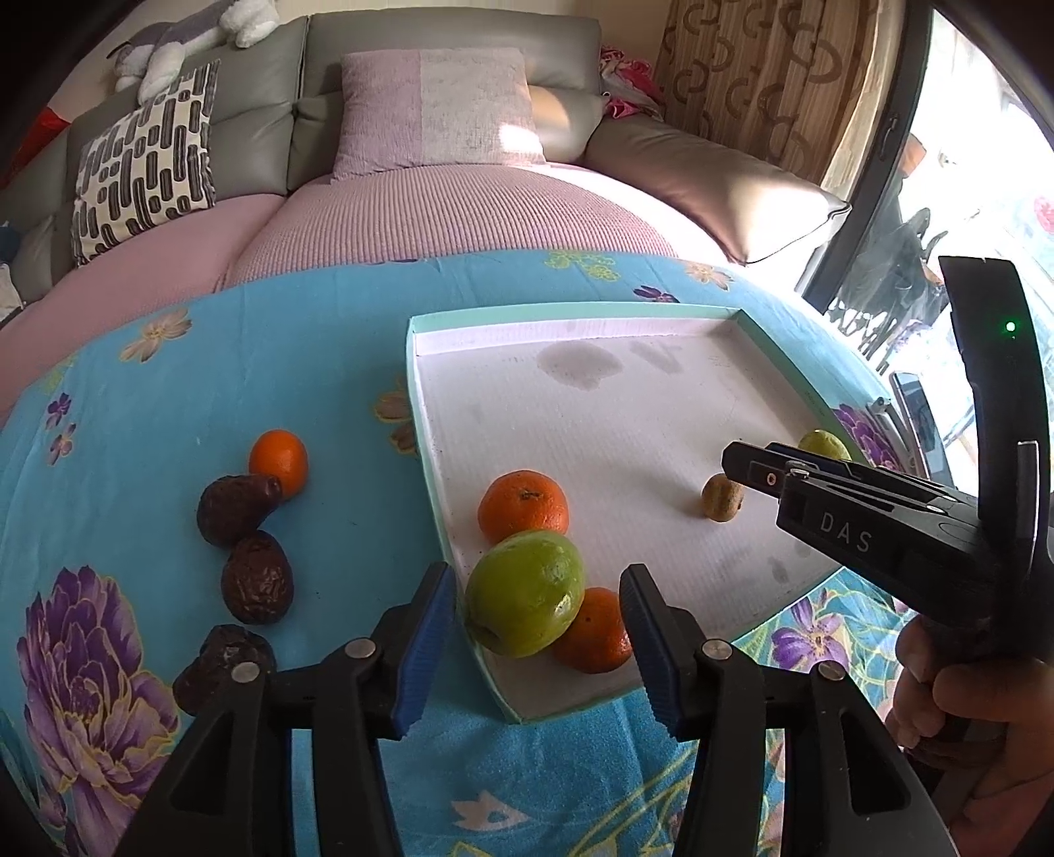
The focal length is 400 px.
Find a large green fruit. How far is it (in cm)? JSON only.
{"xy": [525, 591], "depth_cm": 12.1}
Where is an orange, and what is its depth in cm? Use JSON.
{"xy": [521, 501], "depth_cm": 16.7}
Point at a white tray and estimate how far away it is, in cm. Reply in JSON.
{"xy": [616, 400], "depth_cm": 25.9}
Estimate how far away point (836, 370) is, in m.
0.351
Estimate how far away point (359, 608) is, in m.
0.159
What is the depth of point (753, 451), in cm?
16.8
